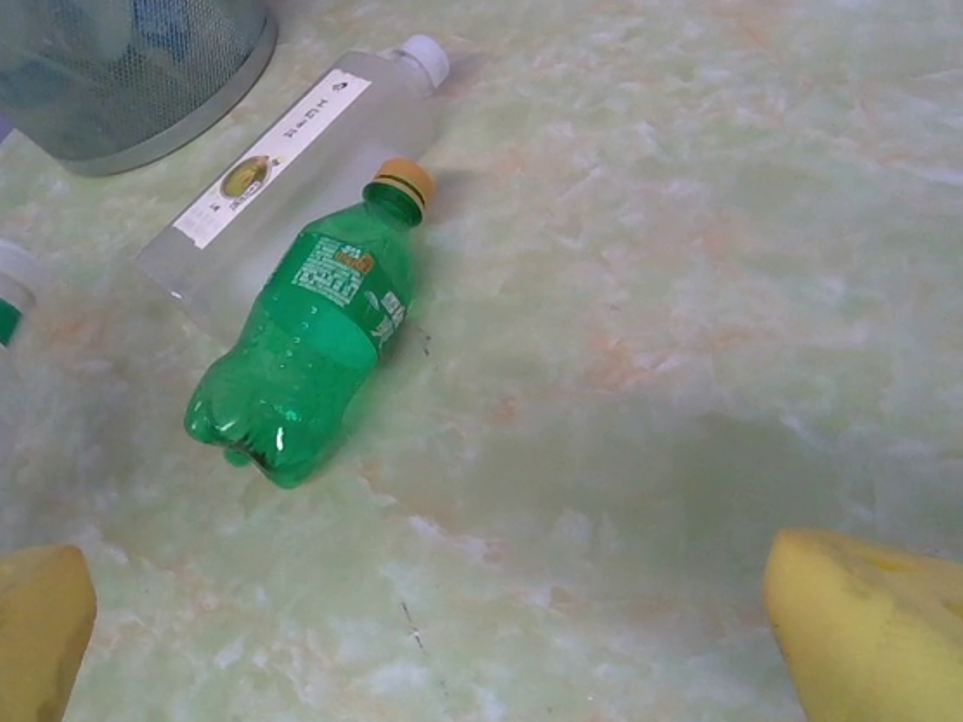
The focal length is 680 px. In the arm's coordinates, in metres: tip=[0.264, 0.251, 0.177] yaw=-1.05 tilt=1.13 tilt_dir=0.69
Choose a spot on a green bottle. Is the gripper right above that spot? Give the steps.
Green bottle: at (309, 345)
Where the gripper would land: (603, 715)
Gap right in the image ≈ -0.087 m
Gap up in the image ≈ 0.130 m
Image right, in the arm's axes = (cos(yaw), sin(yaw)) = (cos(-1.05), sin(-1.05)) = (0.498, -0.867)
Image up, in the arm's axes = (-sin(yaw), cos(yaw)) = (0.867, 0.498)
Move = gap right × image right + gap up × image up = -0.087 × (0.498, -0.867) + 0.130 × (0.867, 0.498) = (0.069, 0.140) m
Goal = tip + move = (0.264, 0.251) + (0.069, 0.140) = (0.333, 0.391) m
Distance to move = √(0.069² + 0.140²) = 0.156 m
Lined up (within 0.02 m)? 0.156 ≥ 0.02, so no
